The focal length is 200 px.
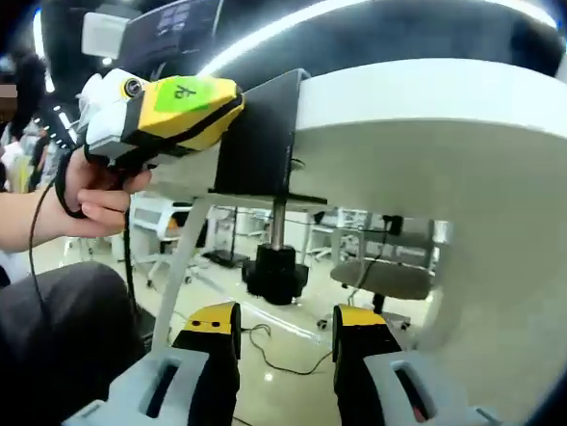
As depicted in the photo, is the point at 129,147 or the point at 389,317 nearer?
the point at 129,147

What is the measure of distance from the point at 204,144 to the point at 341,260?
1.016 metres

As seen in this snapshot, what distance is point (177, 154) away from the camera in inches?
4.71

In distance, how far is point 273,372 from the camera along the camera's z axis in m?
0.665

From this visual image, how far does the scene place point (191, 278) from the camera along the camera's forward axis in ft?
5.019

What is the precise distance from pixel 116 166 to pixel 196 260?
6.800 ft

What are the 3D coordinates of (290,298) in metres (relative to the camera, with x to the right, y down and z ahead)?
(0.003, 0.042, 0.093)

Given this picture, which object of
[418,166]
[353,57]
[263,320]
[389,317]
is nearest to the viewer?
[418,166]

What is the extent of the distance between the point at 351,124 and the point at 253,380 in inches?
35.47

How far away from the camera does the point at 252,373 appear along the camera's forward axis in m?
0.647

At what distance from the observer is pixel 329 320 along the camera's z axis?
3.693ft

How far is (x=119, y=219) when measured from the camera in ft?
0.483

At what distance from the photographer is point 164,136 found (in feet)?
0.284

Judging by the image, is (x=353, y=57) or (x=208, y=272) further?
(x=353, y=57)

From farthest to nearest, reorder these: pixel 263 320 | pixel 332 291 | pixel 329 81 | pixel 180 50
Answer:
pixel 332 291, pixel 263 320, pixel 180 50, pixel 329 81

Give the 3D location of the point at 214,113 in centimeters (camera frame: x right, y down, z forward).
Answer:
(-3.2, -4.5, 8.0)

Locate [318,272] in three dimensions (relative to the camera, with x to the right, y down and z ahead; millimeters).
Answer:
(365, 632, 2083)

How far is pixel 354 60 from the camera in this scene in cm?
209.4

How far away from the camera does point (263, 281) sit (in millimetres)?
94

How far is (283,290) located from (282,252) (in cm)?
1.9

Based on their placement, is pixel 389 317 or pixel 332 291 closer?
pixel 389 317

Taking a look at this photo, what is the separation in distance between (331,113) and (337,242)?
3.267 feet

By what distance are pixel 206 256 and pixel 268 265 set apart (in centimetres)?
221.2
